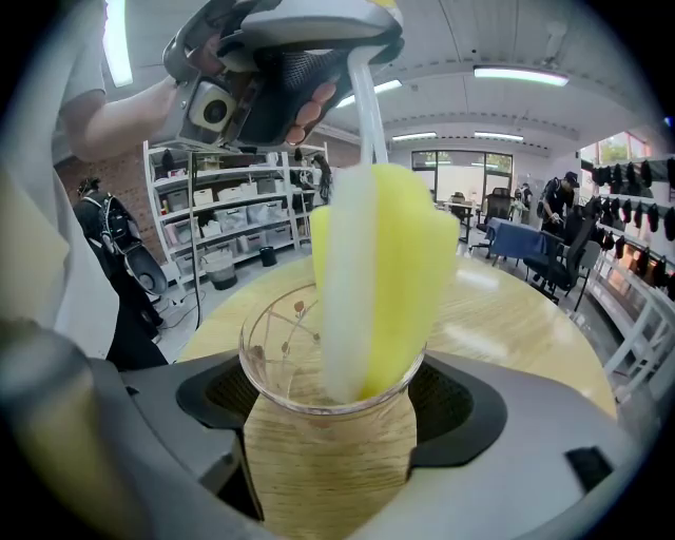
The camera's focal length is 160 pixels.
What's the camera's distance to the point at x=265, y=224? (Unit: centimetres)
The camera is 232.1 centimetres from the point at x=265, y=224.
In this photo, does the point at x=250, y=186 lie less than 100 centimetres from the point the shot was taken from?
no
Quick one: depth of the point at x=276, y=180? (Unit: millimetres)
Its depth is about 2327 millimetres.
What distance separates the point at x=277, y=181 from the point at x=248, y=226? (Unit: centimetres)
About 88.8 centimetres apart.
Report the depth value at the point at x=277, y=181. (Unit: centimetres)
Maybe 234.9 centimetres.
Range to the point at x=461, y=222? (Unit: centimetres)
Approximately 399.4 centimetres.
